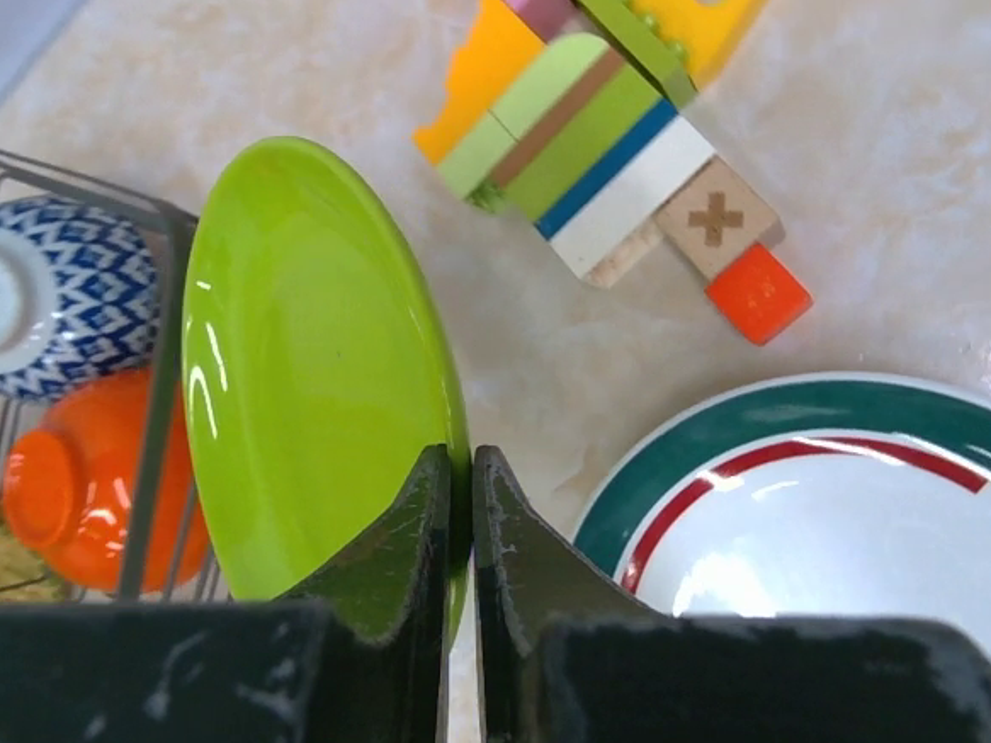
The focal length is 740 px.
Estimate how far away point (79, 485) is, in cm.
30.7
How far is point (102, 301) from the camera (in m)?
0.354
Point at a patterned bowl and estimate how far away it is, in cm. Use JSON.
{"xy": [48, 303], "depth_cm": 34.2}
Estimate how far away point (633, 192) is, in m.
0.257
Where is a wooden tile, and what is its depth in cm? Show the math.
Location: (713, 218)
Edges: (684, 254), (750, 188)
Size in the image = √((750 − 684)² + (254 − 188)²) = 93 px
Real size ≈ 3.0 cm
Depth = focal length × real size / size in the image = 740 × 3.0 / 93 = 23.9 cm
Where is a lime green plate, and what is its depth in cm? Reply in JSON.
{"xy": [318, 371], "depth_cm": 20.0}
